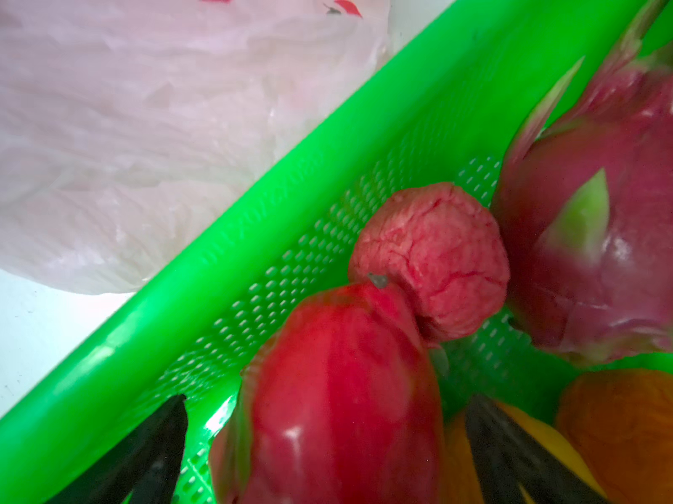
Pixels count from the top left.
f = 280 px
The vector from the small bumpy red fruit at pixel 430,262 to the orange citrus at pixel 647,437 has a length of 124 millimeters.
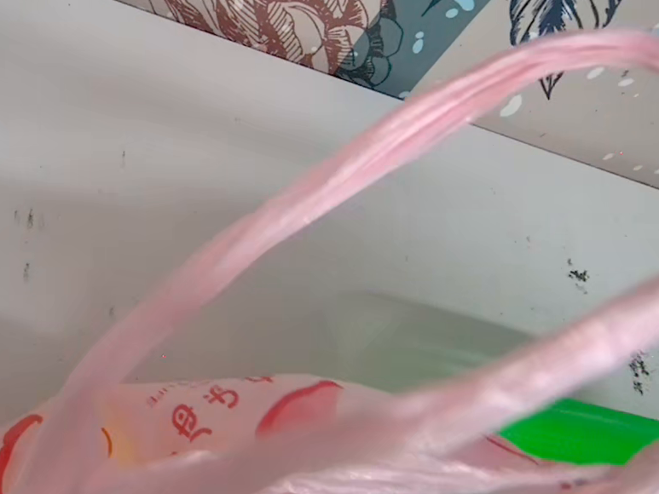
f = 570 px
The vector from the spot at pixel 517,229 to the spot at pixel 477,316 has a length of 121 millimeters.
